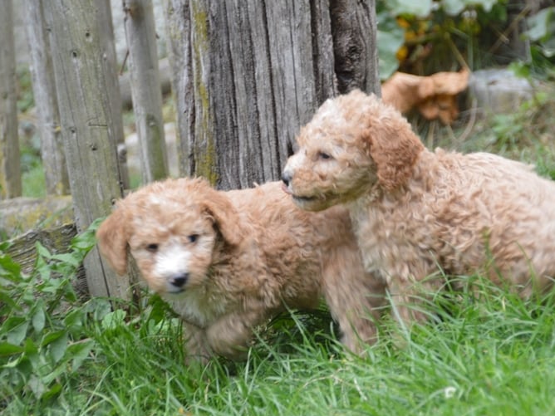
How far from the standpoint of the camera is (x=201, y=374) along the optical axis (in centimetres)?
410

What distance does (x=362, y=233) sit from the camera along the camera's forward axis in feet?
13.1

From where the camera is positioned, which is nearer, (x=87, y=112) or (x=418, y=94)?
(x=87, y=112)

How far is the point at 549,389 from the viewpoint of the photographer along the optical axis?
9.66ft

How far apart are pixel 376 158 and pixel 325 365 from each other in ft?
3.28

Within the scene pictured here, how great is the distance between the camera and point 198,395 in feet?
13.0

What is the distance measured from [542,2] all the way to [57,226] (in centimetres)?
660

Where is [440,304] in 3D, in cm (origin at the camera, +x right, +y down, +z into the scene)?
(78, 46, 391)

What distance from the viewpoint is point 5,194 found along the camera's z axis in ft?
25.6

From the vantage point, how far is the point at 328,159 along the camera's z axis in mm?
3868

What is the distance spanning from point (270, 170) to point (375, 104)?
39.5 inches

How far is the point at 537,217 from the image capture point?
12.2 ft

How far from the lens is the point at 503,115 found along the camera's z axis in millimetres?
8126

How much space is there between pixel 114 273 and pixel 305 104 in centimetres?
154

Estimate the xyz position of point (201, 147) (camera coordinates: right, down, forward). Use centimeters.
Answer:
(-45, -36, 482)

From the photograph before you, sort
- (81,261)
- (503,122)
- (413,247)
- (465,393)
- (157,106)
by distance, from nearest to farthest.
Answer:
(465,393) → (413,247) → (81,261) → (157,106) → (503,122)

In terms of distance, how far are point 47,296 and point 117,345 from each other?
517 mm

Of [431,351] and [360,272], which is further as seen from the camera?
[360,272]

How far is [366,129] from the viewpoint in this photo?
12.5 feet

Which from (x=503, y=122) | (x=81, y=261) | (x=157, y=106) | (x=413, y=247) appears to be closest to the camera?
(x=413, y=247)

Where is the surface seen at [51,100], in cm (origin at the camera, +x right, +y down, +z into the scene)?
(-202, -97, 736)

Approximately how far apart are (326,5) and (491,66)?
17.3 ft
